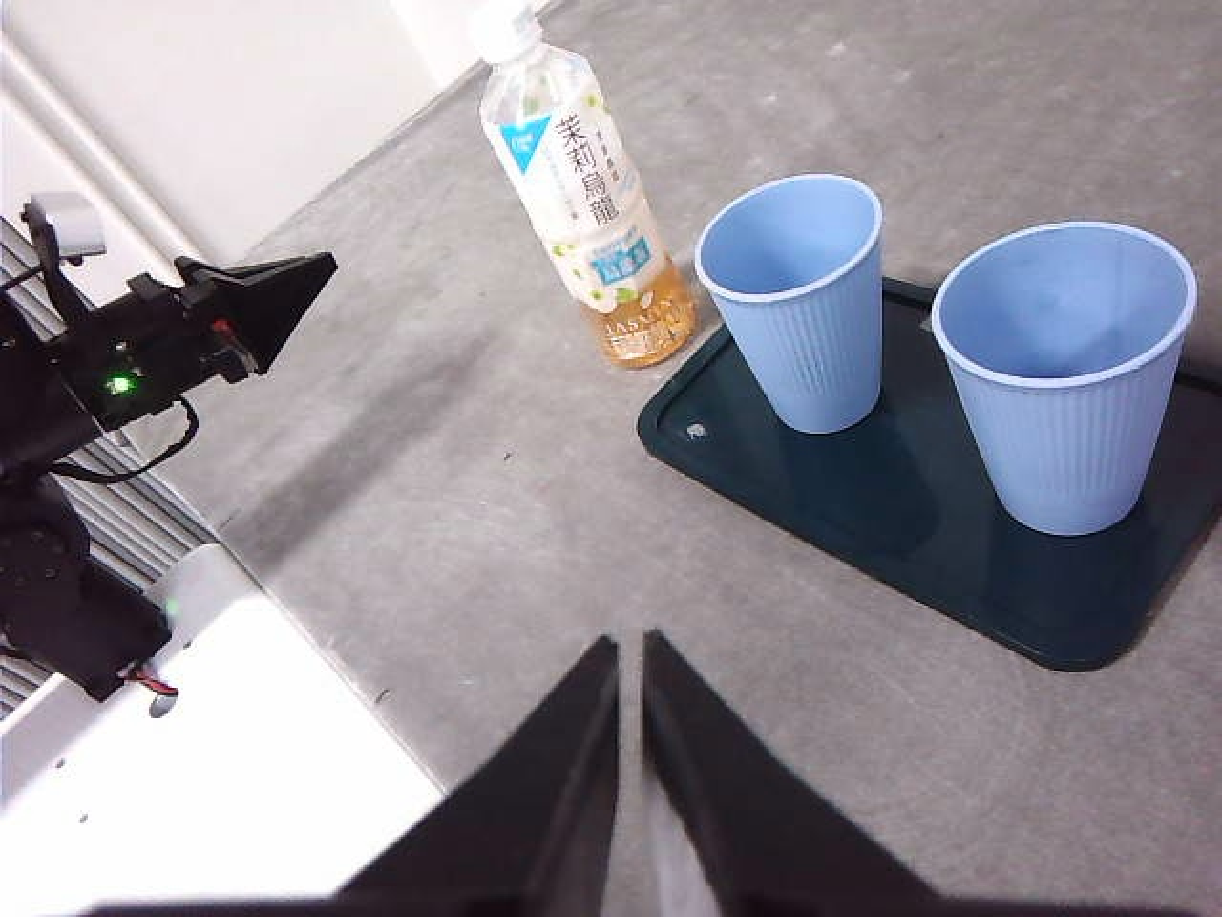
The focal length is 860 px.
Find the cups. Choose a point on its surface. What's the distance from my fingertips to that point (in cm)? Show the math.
Where the fingertips would meet: at (633, 662), depth ≈ 12.3 cm
Cups: at (800, 295), depth ≈ 35.7 cm
Ahead = object depth − fingertip depth = 35.7 − 12.3 = 23.4 cm
Right of the fingertips ≈ 7.1 cm
Down from the fingertips ≈ -9.6 cm
Straight-line distance = √(ahead² + right² + down²) = √(23.4² + 7.1² + (-9.6)²) = 26.3 cm
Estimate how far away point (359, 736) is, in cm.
42.9
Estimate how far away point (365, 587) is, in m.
0.493
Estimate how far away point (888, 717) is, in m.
0.345
